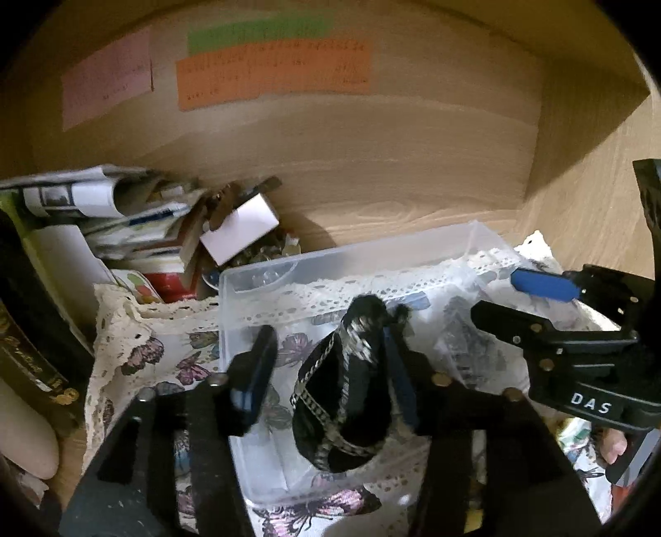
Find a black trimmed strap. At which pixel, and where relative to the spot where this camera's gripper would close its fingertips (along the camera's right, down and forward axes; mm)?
(343, 397), offset (6, 25, -25)

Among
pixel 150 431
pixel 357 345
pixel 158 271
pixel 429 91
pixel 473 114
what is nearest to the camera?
pixel 150 431

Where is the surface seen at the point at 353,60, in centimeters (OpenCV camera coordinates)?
(2.5, -21.9, 20.4)

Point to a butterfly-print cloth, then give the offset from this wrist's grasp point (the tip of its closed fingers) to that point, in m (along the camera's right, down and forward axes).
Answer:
(136, 351), offset (-0.186, 0.047, 0.051)

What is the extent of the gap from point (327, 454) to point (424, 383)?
0.189 feet

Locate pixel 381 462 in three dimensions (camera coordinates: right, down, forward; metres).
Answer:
(0.034, 0.127, 0.127)

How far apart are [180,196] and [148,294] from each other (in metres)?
0.091

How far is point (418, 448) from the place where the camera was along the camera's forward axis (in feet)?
0.437

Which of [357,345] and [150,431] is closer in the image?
[150,431]

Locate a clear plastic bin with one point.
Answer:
(265, 277)

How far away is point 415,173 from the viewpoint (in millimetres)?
302

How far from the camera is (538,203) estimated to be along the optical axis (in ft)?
1.062

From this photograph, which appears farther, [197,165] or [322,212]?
[322,212]

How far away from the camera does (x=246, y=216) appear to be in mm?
217

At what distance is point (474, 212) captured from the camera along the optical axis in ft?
1.176

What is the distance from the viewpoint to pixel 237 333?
0.517 feet

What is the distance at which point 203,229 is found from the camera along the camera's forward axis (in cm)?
22.0

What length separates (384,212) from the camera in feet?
1.078

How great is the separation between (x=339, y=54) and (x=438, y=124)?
150mm

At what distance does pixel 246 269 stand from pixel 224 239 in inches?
2.15
